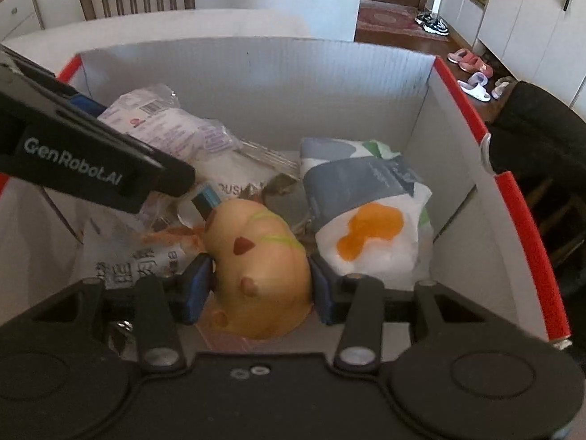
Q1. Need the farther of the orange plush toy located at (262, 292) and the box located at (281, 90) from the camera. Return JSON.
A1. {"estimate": "box"}

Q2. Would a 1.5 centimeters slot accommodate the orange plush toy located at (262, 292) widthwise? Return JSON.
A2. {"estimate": false}

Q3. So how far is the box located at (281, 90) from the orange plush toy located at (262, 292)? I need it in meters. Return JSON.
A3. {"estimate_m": 0.169}

